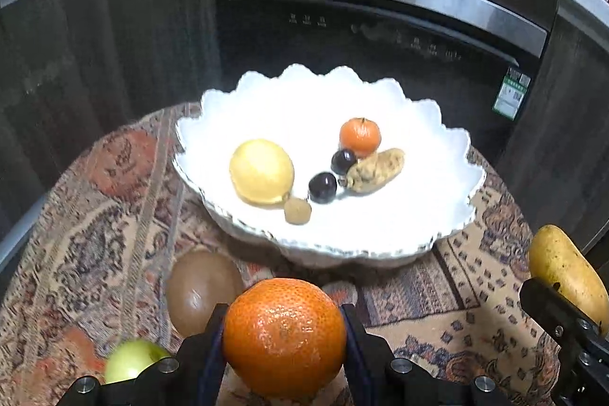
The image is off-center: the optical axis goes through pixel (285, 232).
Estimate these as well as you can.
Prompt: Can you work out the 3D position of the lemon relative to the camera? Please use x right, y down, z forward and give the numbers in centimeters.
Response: (-1.7, -5.2, 23.3)

